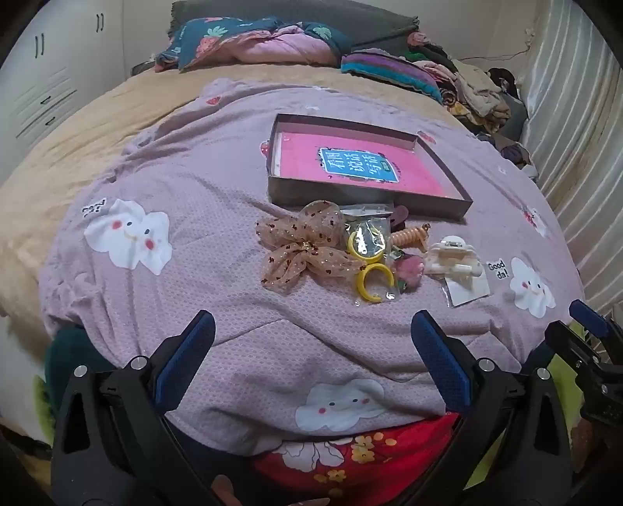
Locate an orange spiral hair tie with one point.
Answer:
(407, 236)

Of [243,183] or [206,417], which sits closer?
[206,417]

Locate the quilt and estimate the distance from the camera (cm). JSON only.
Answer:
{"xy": [234, 164], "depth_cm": 32.7}

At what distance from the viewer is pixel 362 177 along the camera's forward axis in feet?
1.146

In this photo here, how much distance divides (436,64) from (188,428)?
6.921ft

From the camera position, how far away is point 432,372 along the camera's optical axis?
0.268 ft

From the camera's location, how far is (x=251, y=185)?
300mm

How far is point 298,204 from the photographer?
28.5cm

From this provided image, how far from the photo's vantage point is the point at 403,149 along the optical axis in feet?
1.505

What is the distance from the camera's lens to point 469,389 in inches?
2.14

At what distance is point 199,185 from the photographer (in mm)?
284

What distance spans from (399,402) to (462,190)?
1.062 feet

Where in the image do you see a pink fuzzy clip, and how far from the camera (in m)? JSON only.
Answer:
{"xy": [409, 273], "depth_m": 0.226}

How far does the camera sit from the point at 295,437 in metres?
0.214

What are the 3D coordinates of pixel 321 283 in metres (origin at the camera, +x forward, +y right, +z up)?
(0.227, 0.010, -0.033)

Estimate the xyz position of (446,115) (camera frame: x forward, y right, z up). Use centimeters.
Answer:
(84.2, 61.5, 60.6)

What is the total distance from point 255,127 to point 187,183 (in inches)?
7.76

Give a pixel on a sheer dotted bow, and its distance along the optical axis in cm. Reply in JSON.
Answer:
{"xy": [308, 245], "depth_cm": 23.4}

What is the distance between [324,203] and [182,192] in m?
0.186

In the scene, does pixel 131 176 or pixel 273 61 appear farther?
pixel 273 61

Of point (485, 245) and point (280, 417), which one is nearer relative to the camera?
point (280, 417)

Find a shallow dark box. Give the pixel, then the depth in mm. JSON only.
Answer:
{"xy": [444, 208], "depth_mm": 307}
